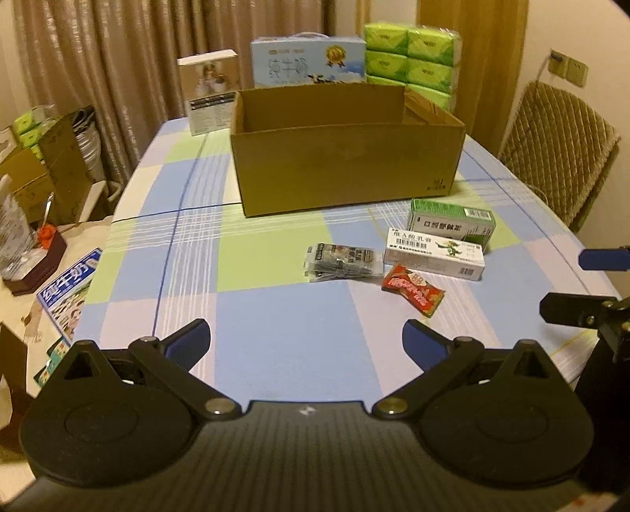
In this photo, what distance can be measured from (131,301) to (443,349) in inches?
13.63

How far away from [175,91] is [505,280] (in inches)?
65.50

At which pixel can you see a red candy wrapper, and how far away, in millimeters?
(412, 290), 304 millimeters

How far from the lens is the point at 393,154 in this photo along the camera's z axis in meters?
0.383

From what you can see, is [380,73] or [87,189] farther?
[87,189]

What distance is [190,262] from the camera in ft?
1.181

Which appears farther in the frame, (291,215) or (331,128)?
(291,215)

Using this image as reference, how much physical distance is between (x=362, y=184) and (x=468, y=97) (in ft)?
2.622

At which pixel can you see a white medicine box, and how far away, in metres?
(435,254), 0.324 metres

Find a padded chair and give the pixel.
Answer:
(559, 146)

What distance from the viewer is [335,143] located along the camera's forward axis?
35.8 centimetres

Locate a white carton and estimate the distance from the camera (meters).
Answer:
(209, 91), 0.579 meters

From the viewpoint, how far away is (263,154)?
0.353m

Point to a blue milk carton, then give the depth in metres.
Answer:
(307, 59), 0.601 metres

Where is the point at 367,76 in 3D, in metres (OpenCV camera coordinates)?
(0.184, -0.529, 0.764)

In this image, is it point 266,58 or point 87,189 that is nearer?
point 266,58

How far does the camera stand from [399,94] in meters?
0.518

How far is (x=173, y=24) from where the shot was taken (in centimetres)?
104.0

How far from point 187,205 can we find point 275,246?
0.598 feet

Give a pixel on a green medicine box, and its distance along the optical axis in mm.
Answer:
(453, 223), 334 mm

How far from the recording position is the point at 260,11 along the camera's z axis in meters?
1.105

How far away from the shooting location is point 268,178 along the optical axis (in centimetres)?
38.0

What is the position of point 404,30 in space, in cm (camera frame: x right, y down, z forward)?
(26.2, -59.0, 59.1)
